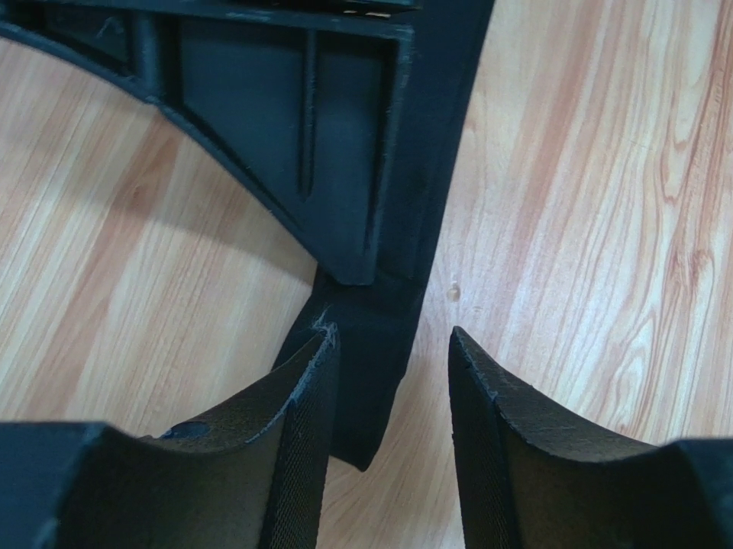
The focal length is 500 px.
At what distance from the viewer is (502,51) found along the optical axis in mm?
201

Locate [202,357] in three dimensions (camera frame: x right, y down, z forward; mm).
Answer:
(-56, 28, 173)

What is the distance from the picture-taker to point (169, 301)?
0.579 feet

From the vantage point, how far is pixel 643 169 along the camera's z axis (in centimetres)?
19.1

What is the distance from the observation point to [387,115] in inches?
5.17

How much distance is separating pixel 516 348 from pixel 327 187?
0.088m

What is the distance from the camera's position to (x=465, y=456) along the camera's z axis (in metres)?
0.107

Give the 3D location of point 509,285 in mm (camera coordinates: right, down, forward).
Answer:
(53, 4, 180)

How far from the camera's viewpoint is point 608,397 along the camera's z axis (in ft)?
0.563

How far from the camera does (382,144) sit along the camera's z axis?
5.41 inches

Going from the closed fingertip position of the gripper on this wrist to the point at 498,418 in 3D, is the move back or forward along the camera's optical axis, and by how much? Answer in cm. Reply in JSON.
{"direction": "back", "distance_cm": 6.6}

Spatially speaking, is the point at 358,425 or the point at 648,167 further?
the point at 648,167

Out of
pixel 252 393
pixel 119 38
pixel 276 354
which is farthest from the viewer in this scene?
pixel 276 354

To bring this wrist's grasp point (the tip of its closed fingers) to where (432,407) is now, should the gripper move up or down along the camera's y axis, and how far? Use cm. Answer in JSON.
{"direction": "down", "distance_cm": 2.6}

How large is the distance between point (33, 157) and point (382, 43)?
141 millimetres

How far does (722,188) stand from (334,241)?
15.8 centimetres

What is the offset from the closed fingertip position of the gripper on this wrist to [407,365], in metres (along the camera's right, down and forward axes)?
(0.006, 0.011, 0.024)

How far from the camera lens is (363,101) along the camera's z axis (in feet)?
0.436

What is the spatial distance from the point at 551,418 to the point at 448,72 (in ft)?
0.509

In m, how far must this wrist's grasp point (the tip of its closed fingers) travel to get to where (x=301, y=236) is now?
0.042

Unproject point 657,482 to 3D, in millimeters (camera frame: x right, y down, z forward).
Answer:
(22, 16, 36)

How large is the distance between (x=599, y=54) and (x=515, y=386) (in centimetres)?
16.8

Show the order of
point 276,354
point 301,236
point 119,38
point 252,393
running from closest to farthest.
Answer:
point 252,393 → point 119,38 → point 301,236 → point 276,354

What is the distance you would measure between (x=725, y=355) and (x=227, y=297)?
0.602ft

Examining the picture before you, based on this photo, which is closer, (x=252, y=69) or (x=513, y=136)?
(x=252, y=69)

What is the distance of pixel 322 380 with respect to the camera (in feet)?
0.375

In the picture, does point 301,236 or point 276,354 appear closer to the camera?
point 301,236
